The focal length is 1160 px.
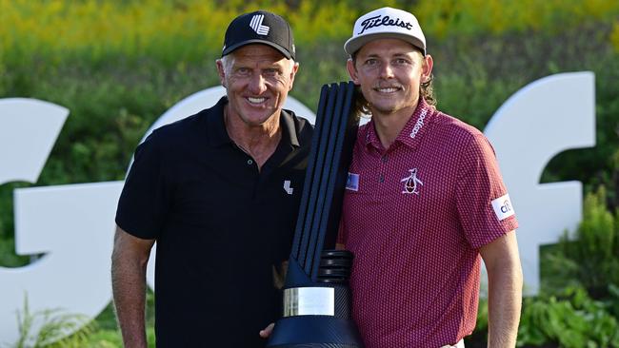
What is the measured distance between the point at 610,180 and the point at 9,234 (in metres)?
4.54

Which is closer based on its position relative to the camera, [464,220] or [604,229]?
[464,220]

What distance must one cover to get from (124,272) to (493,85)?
6.07 m

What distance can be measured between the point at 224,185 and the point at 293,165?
267 millimetres

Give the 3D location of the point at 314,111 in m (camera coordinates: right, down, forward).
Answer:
(0.04, -0.47, 8.69)

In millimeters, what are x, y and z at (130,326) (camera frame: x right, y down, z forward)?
(-607, 520, 3934)

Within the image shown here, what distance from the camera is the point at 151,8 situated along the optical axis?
1055 cm

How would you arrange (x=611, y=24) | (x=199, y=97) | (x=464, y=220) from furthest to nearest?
1. (x=611, y=24)
2. (x=199, y=97)
3. (x=464, y=220)

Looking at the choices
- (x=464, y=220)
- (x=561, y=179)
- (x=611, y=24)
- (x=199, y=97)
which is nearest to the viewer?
(x=464, y=220)

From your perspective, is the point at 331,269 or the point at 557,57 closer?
the point at 331,269

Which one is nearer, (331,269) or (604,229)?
(331,269)

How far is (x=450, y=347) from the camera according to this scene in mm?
3527

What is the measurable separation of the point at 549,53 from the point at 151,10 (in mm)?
3617

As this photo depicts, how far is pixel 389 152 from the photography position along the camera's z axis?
3.62 meters

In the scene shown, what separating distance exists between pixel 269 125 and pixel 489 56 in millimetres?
6835

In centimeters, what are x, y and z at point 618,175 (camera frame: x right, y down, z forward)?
(237, 1, 887)

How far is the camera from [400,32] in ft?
11.8

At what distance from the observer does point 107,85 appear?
8.83m

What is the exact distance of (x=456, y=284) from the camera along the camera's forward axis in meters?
3.55

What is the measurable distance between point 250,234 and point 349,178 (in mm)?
382

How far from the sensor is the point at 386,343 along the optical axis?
3.56 m

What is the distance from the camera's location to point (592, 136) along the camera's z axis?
26.2 feet

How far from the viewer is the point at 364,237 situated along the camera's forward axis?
3.62 metres
